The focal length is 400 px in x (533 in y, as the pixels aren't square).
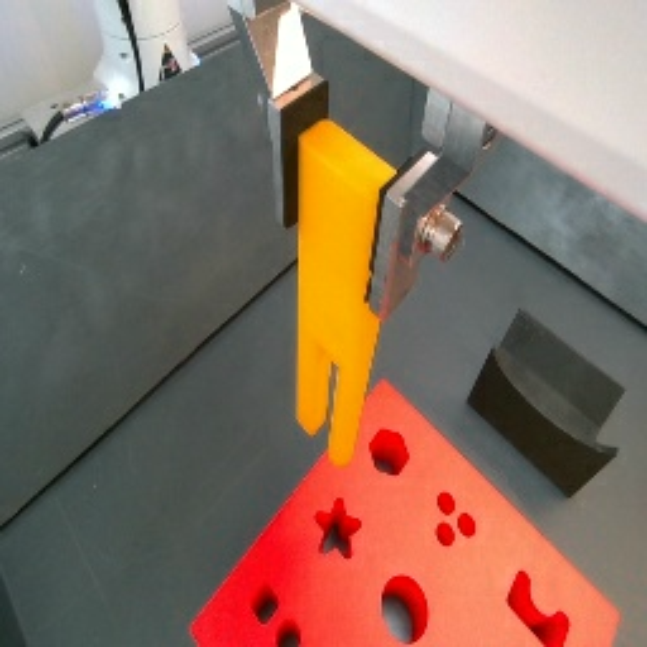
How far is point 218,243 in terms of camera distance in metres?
0.465

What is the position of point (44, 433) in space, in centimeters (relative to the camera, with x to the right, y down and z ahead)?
(-25.8, 7.6, 37.2)

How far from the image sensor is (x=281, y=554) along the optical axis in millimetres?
312

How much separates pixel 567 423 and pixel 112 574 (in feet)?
1.533

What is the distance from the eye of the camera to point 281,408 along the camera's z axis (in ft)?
1.409

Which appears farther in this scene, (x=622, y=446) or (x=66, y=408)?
(x=622, y=446)

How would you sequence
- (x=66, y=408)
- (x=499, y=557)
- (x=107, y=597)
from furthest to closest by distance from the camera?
(x=66, y=408) → (x=107, y=597) → (x=499, y=557)

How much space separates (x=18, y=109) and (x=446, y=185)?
0.835 metres

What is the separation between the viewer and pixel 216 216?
0.462 m

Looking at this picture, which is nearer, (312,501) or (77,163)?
(312,501)

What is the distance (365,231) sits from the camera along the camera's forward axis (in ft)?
0.447

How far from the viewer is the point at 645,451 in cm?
41.7

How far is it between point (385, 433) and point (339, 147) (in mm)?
268

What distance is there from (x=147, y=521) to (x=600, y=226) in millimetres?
573

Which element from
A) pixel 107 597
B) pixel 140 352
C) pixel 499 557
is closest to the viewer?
pixel 499 557

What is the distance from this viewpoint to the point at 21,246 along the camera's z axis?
35.9 cm

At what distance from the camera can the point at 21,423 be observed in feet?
1.185

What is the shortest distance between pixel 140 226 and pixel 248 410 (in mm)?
186

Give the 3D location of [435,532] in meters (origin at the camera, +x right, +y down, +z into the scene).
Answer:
(0.099, 0.127, 0.325)

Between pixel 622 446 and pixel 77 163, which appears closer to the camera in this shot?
pixel 77 163

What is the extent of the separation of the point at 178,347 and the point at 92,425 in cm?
10.3

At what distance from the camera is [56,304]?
1.231ft

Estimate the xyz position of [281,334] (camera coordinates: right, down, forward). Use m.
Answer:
(-0.041, 0.008, 0.477)
